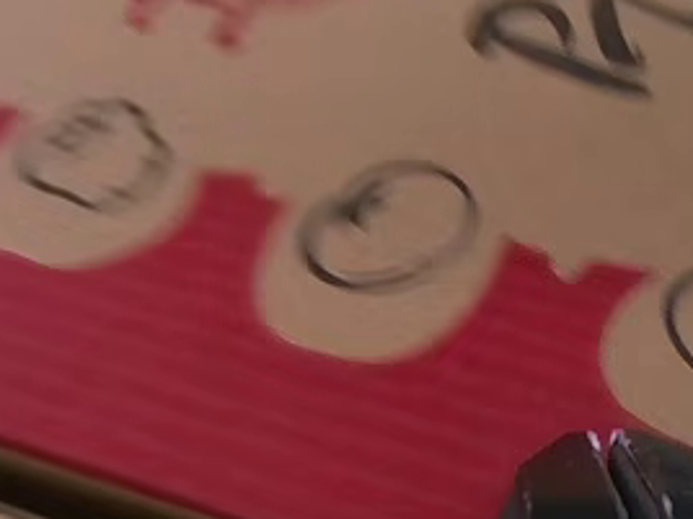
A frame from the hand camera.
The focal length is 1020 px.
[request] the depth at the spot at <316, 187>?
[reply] 13.1 cm
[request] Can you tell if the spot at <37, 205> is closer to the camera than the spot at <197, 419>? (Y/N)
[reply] N
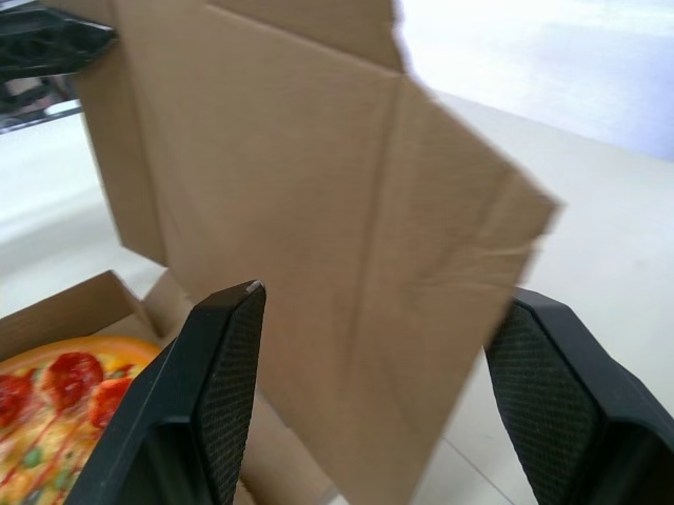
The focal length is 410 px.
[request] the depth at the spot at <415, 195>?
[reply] 8.8 cm
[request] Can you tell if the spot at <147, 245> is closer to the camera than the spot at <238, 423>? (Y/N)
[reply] N
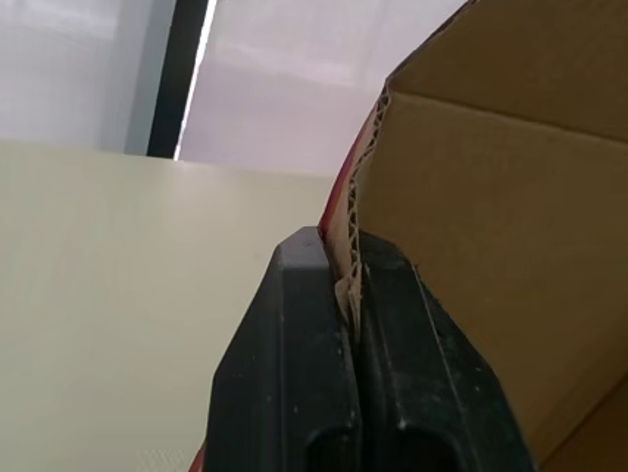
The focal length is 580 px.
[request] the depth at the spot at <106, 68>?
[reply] 71.0 cm
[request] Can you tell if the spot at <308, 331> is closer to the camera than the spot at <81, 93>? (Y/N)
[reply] Y
